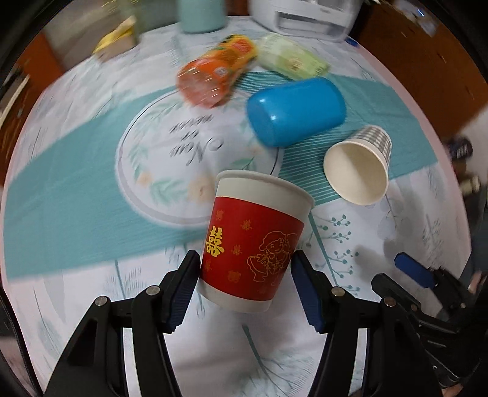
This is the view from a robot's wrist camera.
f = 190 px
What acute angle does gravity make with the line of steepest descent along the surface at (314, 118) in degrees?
41 deg

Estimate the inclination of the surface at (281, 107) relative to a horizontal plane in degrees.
24 deg

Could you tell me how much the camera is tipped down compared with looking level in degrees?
71 deg

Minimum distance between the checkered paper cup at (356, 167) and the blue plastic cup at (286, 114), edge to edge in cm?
2cm

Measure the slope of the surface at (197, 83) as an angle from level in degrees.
89 deg

